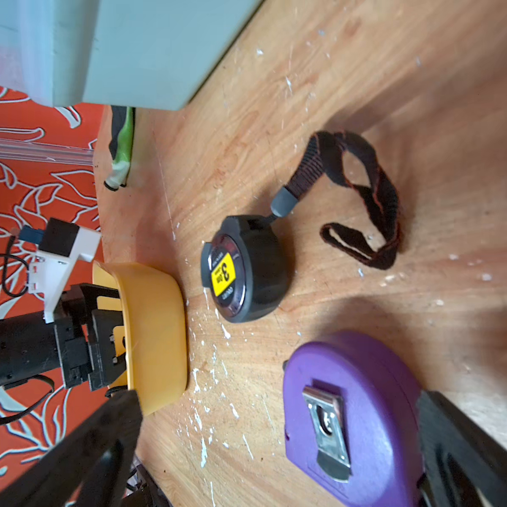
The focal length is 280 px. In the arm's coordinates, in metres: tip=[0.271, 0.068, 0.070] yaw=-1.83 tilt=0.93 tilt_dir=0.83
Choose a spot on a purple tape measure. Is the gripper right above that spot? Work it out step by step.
Purple tape measure: at (352, 389)
Going straight down, the gripper lands at: (342, 378)
Gap right in the image: about 0.006 m
Gap up in the image: about -0.002 m
Image right, in the arm's axes = (cos(yaw), sin(yaw)) = (cos(-1.83), sin(-1.83)) = (-0.256, -0.967)
Image up, in the arm's axes = (-sin(yaw), cos(yaw)) = (0.967, -0.256)
Move = gap right * image right + gap up * image up = 0.006 * (-0.256, -0.967) + (-0.002) * (0.967, -0.256) = (-0.003, -0.005) m
Goal = tip + move = (0.271, 0.068) + (-0.003, -0.005) = (0.268, 0.063) m
Distance to move = sqrt((-0.003)^2 + (-0.005)^2) = 0.006 m
Lined up (within 0.02 m)? 0.006 < 0.02, so yes
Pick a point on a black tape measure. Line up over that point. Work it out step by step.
Black tape measure: at (245, 266)
Going straight down, the gripper lands at: (342, 378)
Gap right in the image: about -0.065 m
Gap up in the image: about 0.035 m
Image right, in the arm's axes = (cos(yaw), sin(yaw)) = (cos(-1.83), sin(-1.83)) = (-0.256, -0.967)
Image up, in the arm's axes = (-sin(yaw), cos(yaw)) = (0.967, -0.256)
Move = gap right * image right + gap up * image up = -0.065 * (-0.256, -0.967) + 0.035 * (0.967, -0.256) = (0.050, 0.054) m
Goal = tip + move = (0.271, 0.068) + (0.050, 0.054) = (0.321, 0.122) m
Distance to move = sqrt(0.050^2 + 0.054^2) = 0.074 m
Lined up to begin with (within 0.02 m)? 0.074 >= 0.02, so no
